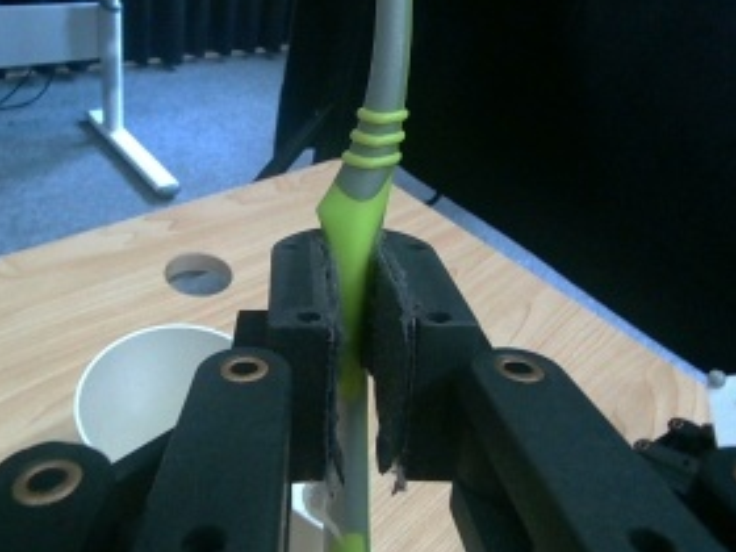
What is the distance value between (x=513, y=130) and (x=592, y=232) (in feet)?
0.901

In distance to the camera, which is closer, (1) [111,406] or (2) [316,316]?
(2) [316,316]

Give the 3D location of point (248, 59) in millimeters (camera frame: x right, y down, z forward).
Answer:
(-541, -979, 2505)

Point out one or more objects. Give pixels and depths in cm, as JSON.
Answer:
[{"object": "upright green-and-grey plastic toothbrush", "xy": [377, 145], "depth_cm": 9.7}, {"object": "white paper cup", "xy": [132, 387], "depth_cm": 24.0}]

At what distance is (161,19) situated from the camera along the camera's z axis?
7.098 feet

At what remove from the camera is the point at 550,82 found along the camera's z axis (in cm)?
120.9

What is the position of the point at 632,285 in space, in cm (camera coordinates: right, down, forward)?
(53.4, 1.8, 124.5)

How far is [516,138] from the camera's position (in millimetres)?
1289

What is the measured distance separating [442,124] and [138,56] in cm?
143.2

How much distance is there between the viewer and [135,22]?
2.078 meters

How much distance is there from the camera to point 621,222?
1215mm

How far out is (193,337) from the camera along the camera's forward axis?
9.39 inches

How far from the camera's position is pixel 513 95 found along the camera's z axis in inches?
49.64

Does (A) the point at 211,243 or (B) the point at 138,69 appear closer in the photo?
(A) the point at 211,243

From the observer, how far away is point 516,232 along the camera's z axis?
4.465 feet

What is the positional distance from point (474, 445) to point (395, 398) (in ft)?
0.043

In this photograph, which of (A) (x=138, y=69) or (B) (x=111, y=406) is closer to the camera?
(B) (x=111, y=406)

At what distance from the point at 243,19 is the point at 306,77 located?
113.4 centimetres
